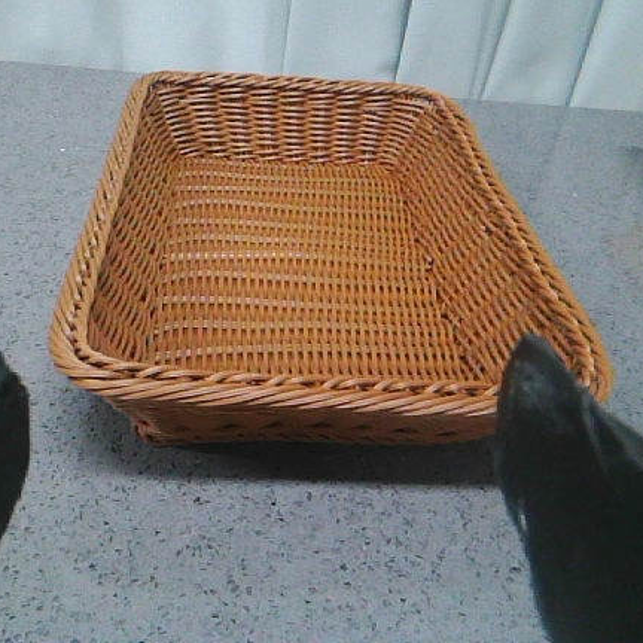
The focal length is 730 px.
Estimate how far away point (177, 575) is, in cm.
28.9
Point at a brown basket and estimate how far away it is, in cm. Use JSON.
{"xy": [310, 258], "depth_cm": 46.1}
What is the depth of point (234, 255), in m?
0.457
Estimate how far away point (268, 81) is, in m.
0.554
